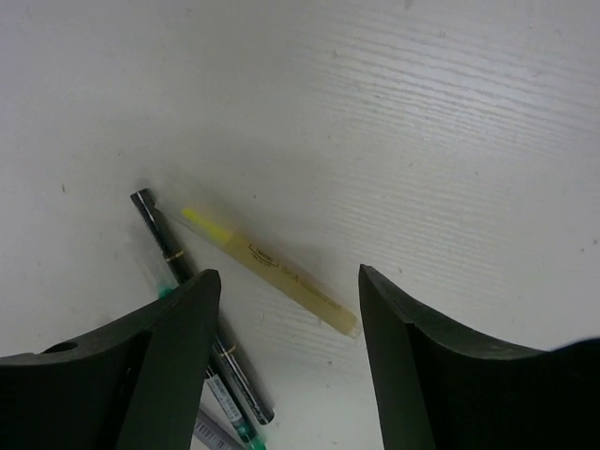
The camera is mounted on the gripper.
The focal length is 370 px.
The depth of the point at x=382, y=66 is 0.163 meters.
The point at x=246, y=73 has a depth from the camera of 0.166 meters.
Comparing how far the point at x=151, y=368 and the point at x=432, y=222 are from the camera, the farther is the point at x=432, y=222.
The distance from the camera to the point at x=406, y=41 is 0.160 meters.
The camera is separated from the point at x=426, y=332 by 0.081 meters.
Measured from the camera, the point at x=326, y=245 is 0.183 meters away.
